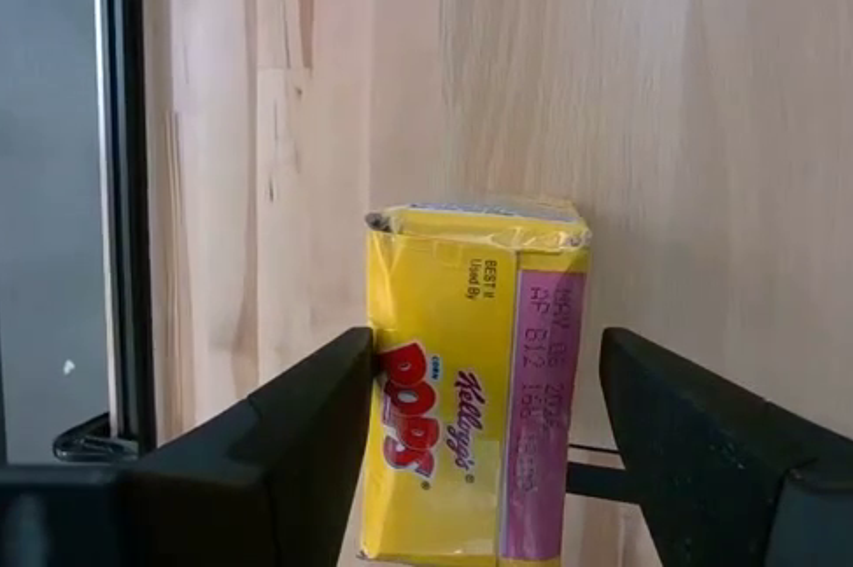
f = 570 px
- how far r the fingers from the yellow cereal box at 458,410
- 1.3 cm
